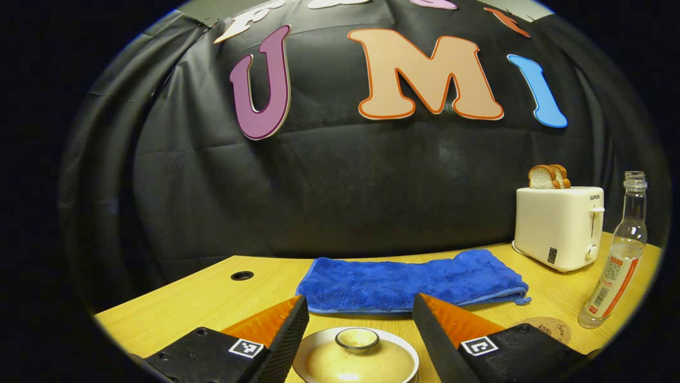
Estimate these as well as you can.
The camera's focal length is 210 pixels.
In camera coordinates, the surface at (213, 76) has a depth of 50.7 cm.
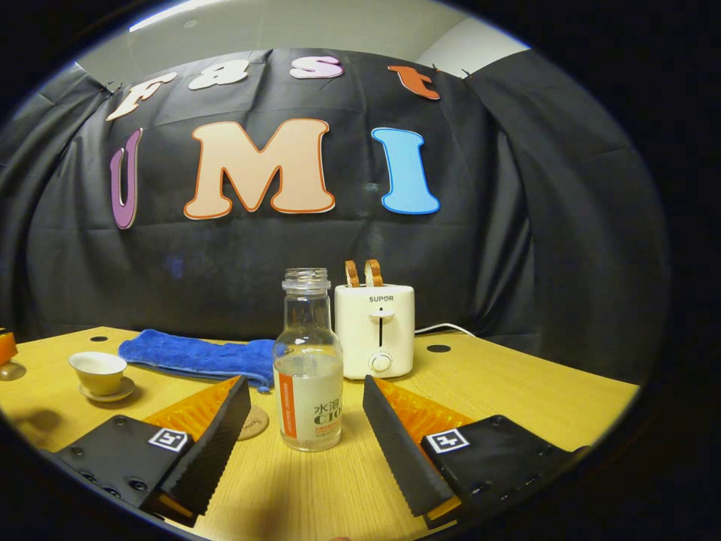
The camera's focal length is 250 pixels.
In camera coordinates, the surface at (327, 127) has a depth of 59.6 cm.
